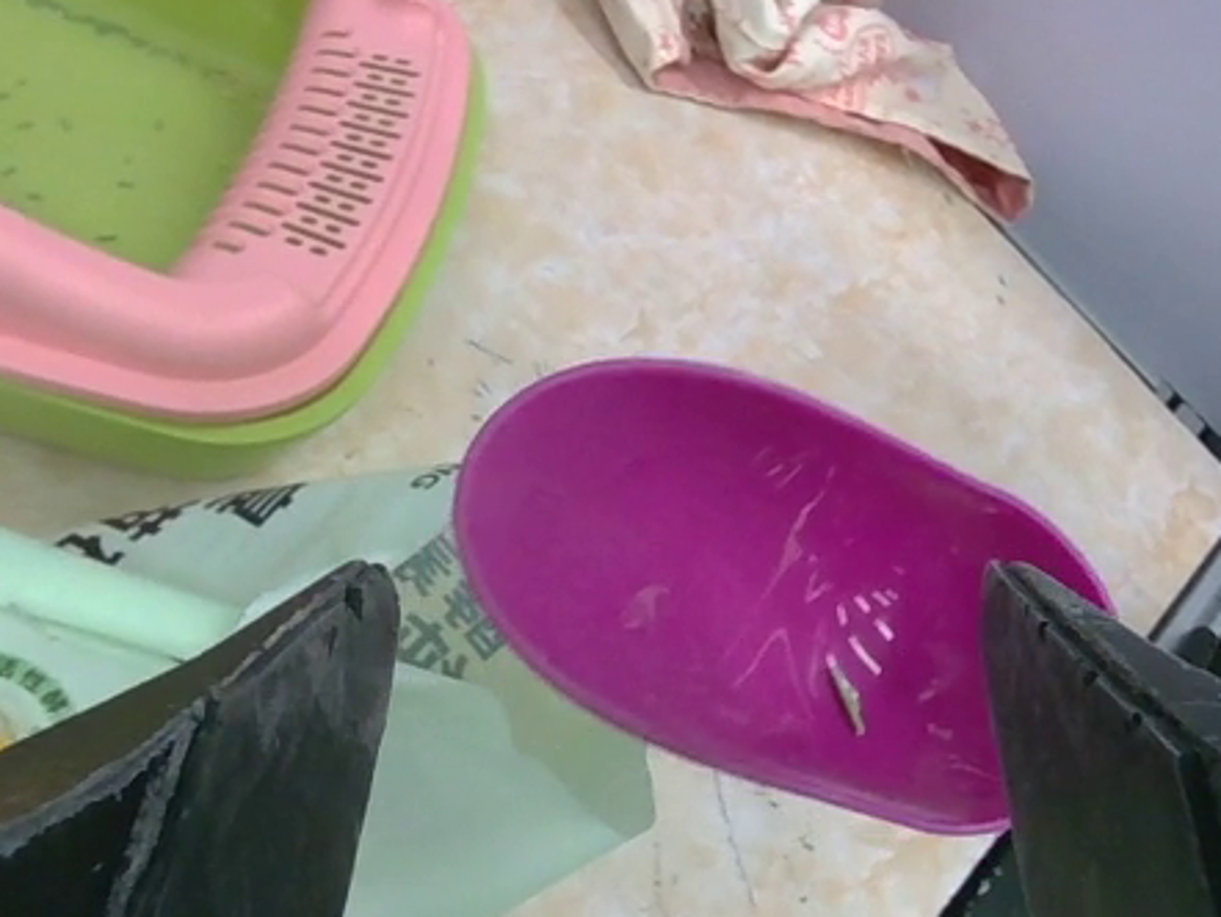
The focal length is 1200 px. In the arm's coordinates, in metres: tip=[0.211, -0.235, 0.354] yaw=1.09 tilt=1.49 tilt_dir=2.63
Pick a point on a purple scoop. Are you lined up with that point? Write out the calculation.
Purple scoop: at (727, 556)
Where the gripper would land if lowered straight down: (598, 699)
Offset right in the picture ≈ 0.020 m
Offset up in the picture ≈ 0.027 m
Picture right, in the arm's axes = (cos(yaw), sin(yaw)) = (cos(1.09), sin(1.09)) = (0.462, 0.887)
Picture up, in the arm's axes = (-sin(yaw), cos(yaw)) = (-0.887, 0.462)
Move = offset right × picture right + offset up × picture up = 0.020 × (0.462, 0.887) + 0.027 × (-0.887, 0.462) = (-0.015, 0.030) m
New position = tip + move = (0.211, -0.235) + (-0.015, 0.030) = (0.196, -0.205) m
Distance to move = √((-0.015)² + 0.030²) = 0.034 m
Lined up (within 0.02 m)? 0.034 ≥ 0.02, so no
